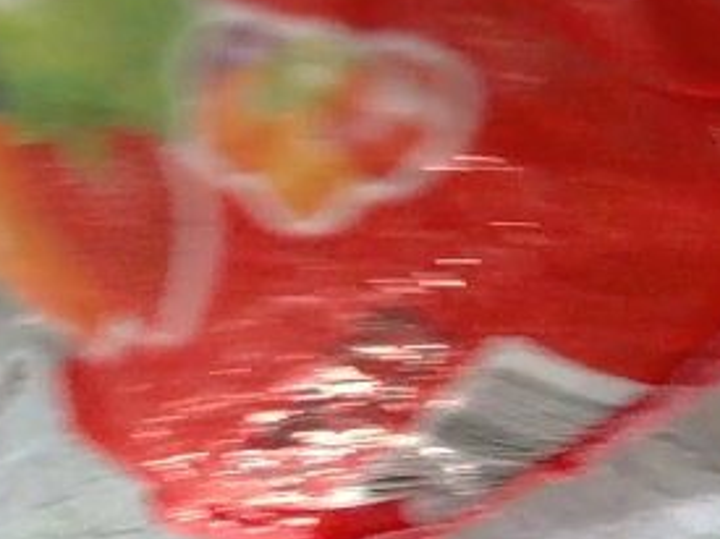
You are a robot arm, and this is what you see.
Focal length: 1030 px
distance between the spot at pixel column 11, row 187 and the red packet near column 386, row 121	55 millimeters
depth of the spot at pixel column 695, row 433	168 millimeters
camera-to-red packet near column 386, row 121 distance	100 millimeters
range to the spot at pixel column 119, row 37	107 millimeters
